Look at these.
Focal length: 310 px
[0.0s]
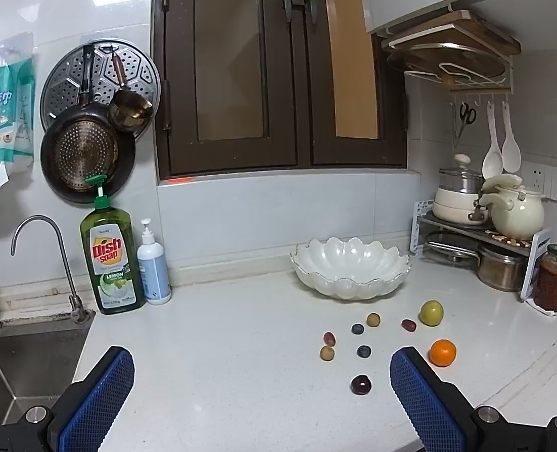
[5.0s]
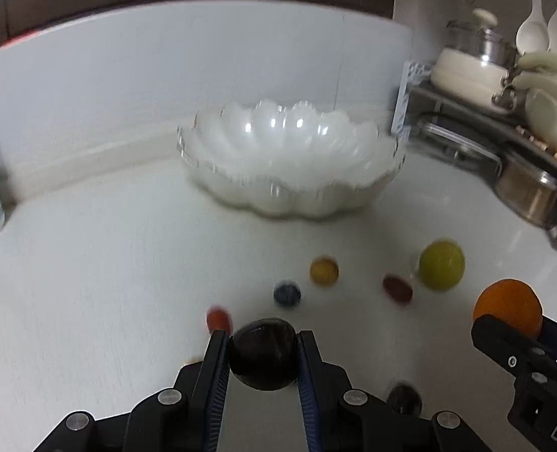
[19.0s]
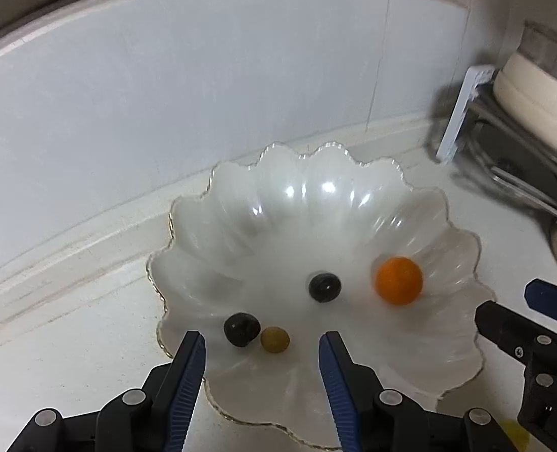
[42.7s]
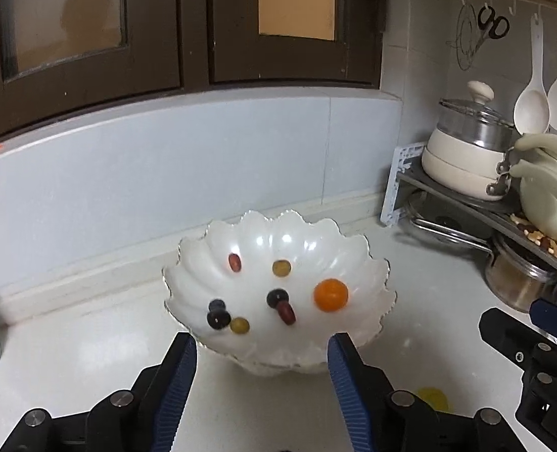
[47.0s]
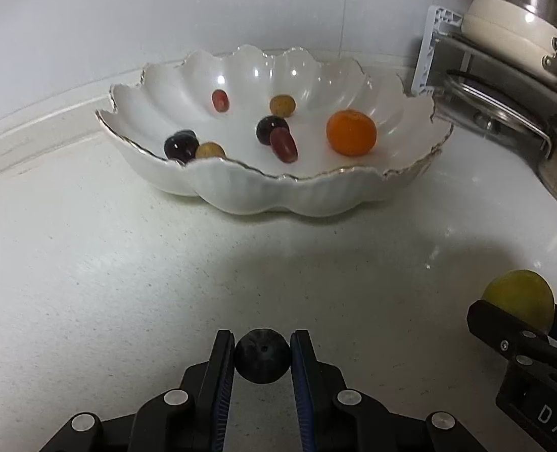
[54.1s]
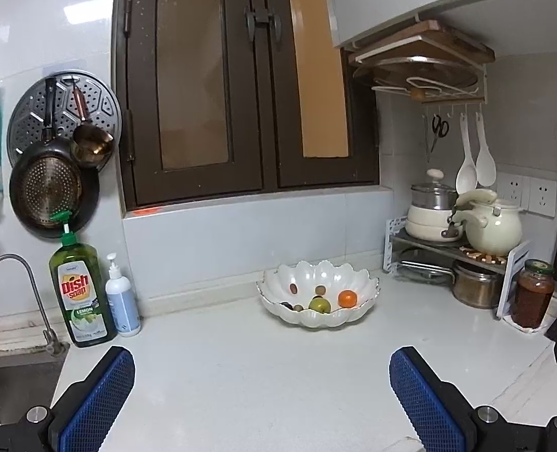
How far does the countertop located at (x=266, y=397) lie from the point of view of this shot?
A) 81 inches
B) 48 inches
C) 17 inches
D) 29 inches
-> C
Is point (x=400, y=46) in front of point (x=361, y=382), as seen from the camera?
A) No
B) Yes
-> A
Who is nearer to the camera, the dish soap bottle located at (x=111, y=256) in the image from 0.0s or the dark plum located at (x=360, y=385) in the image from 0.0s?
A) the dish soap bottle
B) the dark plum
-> B
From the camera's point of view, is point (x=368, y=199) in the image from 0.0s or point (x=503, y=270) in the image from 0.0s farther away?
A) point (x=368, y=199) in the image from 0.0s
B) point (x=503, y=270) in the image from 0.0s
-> A
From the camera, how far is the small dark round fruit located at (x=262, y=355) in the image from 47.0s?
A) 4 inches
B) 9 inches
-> A
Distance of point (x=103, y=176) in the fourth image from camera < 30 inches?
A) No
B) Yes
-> B
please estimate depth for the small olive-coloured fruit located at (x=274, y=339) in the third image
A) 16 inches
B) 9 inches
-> B
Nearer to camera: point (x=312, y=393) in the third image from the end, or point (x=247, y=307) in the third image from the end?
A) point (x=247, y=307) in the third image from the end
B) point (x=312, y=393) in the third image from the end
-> B
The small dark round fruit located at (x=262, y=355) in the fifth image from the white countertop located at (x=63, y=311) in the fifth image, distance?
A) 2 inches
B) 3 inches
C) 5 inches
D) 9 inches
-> C
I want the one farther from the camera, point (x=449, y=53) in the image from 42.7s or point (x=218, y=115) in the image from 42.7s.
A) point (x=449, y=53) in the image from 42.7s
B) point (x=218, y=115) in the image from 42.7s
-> A
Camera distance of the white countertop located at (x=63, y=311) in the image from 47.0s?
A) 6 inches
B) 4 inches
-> A
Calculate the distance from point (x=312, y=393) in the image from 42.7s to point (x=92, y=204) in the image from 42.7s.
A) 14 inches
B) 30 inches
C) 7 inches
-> A
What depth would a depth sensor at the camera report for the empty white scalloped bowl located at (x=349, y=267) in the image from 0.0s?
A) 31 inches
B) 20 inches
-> A
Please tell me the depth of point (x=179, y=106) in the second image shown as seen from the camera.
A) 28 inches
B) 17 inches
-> B
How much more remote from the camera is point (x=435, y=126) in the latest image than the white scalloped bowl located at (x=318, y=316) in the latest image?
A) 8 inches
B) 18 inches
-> A
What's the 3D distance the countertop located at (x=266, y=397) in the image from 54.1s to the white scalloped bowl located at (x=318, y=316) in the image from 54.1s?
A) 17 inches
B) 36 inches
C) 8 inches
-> C
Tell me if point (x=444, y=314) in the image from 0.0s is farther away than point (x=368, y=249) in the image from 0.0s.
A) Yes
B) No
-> B
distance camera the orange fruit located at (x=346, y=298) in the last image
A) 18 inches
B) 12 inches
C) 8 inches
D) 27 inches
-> D
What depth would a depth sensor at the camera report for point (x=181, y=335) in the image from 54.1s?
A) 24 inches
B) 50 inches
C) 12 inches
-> A
